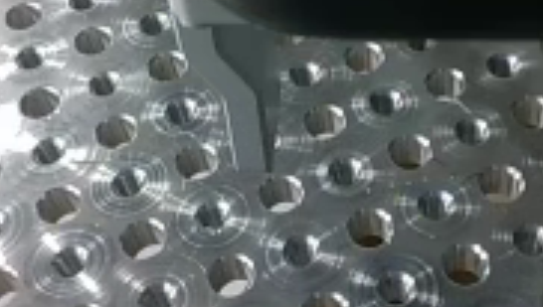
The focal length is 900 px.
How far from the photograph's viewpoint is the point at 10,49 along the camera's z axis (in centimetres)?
21.9

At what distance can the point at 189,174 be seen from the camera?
19.4 centimetres

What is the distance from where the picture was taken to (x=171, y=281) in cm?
17.8

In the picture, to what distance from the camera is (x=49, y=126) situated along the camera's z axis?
0.204 metres

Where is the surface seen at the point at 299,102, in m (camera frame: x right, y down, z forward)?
(0.006, -0.011, 0.199)

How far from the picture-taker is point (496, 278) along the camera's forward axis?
169 millimetres

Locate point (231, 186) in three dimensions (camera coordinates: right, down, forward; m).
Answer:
(-0.008, 0.007, 0.189)

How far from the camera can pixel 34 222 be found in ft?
0.625

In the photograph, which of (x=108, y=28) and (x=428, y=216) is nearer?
(x=428, y=216)

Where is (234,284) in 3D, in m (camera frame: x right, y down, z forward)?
(-0.007, 0.026, 0.181)

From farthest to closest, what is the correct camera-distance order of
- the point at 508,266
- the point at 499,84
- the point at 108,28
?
the point at 108,28 → the point at 499,84 → the point at 508,266

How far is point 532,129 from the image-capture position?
18.8 centimetres

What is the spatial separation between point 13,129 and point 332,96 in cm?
7.0

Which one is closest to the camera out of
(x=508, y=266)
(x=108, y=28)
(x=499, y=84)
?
(x=508, y=266)

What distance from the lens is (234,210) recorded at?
186 mm

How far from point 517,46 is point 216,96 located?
6.9cm

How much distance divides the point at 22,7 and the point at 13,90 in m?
0.026

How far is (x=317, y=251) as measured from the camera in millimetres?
178

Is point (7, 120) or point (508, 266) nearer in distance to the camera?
point (508, 266)

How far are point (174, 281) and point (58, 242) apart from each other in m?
0.026

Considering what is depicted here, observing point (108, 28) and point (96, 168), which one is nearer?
point (96, 168)

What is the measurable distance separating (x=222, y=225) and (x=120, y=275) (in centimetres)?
2.1

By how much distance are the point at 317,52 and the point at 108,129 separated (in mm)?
49
